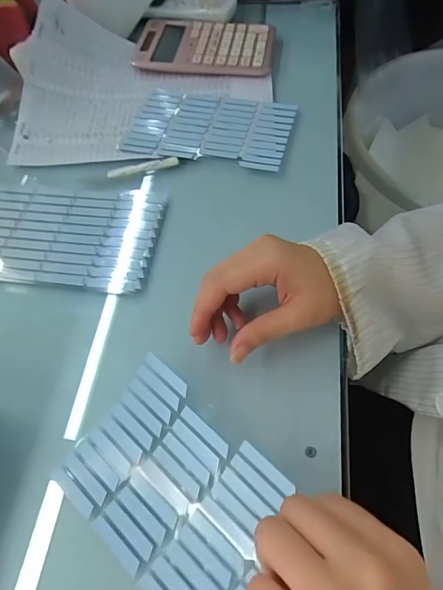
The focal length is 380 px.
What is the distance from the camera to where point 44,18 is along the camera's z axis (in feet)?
1.529

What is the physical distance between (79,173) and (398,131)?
820 mm

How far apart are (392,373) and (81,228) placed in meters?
0.328

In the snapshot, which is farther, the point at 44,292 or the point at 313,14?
the point at 313,14

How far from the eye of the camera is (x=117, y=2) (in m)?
0.533

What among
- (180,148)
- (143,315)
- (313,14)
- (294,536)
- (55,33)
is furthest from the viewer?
(313,14)

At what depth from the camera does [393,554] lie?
0.155 m

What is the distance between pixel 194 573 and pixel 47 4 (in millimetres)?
589

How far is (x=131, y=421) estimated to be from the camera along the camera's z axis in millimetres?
275

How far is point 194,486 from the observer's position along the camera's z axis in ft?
0.813

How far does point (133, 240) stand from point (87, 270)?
5.1 cm

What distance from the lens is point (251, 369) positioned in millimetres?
328

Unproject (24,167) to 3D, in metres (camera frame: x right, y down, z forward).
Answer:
(-0.217, -0.140, 0.433)

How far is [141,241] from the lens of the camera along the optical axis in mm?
366

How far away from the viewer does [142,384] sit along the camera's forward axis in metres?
0.278

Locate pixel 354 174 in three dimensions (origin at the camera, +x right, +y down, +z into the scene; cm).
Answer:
(25.4, -23.0, 73.8)

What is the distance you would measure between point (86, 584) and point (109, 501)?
5.7 centimetres

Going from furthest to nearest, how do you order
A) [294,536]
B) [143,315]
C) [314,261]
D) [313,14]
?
[313,14] → [143,315] → [314,261] → [294,536]

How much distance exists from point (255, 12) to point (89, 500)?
64.6 centimetres

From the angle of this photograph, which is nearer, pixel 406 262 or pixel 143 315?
pixel 406 262

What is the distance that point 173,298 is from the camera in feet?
1.130

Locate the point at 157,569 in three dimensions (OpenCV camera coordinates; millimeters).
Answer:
(-40, 171, 233)

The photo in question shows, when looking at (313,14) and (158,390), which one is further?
(313,14)
